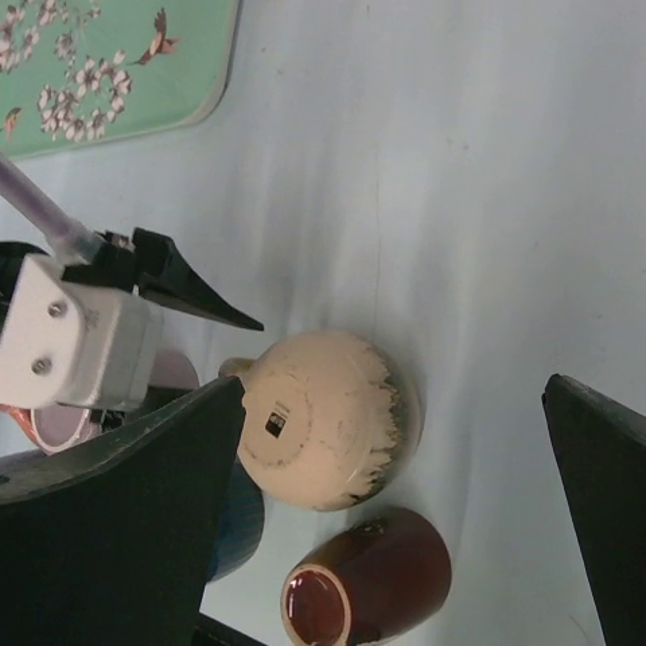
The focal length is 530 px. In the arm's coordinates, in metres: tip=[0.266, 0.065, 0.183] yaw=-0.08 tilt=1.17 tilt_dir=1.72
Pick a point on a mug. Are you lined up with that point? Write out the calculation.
Mug: pixel (378, 579)
Where the gripper would land if lowered vertically: (540, 415)
Offset right in the picture ~ -0.069 m
Offset up in the picture ~ -0.080 m
Picture right, in the arm's axes = (cos(yaw), sin(yaw)) = (cos(-0.08), sin(-0.08)) = (0.997, -0.080)
Picture up, in the arm's axes = (-sin(yaw), cos(yaw)) = (0.080, 0.997)
Move = offset right * picture right + offset up * picture up = -0.069 * (0.997, -0.080) + (-0.080) * (0.080, 0.997) = (-0.075, -0.074) m
Goal = tip + move = (0.266, 0.065) + (-0.075, -0.074) = (0.191, -0.009) m
Distance to move = sqrt((-0.075)**2 + (-0.074)**2) = 0.105 m
Lined up (within 0.02 m)? 0.105 >= 0.02, so no
